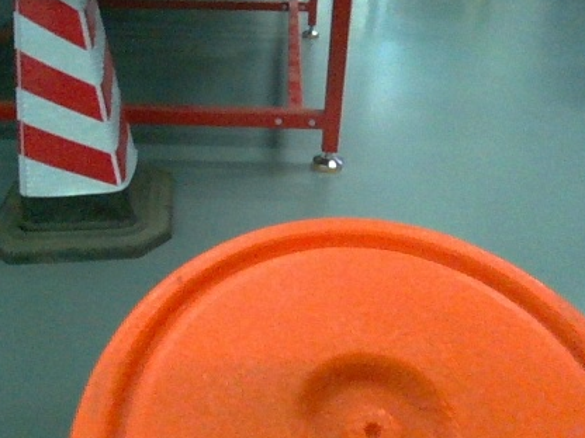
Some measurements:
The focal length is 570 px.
Question: If you measured from the camera, would the capacitor at column 373, row 413 or pixel column 339, row 25 be closer?
Answer: capacitor at column 373, row 413

Question: Give the depth of pixel column 90, row 139 relative to the camera. Answer in cm.
Answer: 104.3

Question: Checking: how far is pixel column 79, row 138 from pixel column 61, row 193 in cm?
Answer: 11.9

Question: Tell me the distance from the viewpoint to pixel column 42, row 235. Answer in cm.
Answer: 107.8

